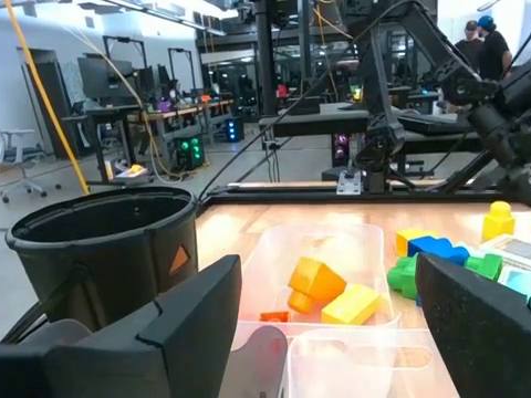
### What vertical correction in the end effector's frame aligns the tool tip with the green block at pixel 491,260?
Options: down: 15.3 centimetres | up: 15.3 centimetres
down: 15.3 centimetres

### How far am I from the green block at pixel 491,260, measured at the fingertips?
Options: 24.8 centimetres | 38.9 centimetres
38.9 centimetres

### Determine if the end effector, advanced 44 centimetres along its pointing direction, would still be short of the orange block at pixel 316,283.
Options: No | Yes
No

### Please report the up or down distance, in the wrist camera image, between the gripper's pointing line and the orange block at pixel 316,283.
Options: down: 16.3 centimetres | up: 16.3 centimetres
down: 16.3 centimetres

